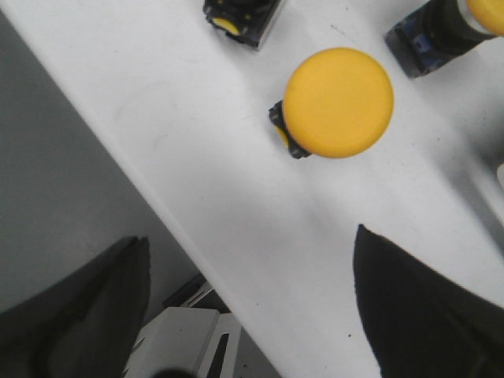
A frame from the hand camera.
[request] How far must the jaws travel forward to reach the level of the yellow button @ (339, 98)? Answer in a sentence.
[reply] Looking down the gripper's axis, the fingertips are behind the yellow button @ (339, 98) by 37 millimetres.
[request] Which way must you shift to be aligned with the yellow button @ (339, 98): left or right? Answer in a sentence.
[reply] Relative to the end effector, the yellow button @ (339, 98) falls on the right.
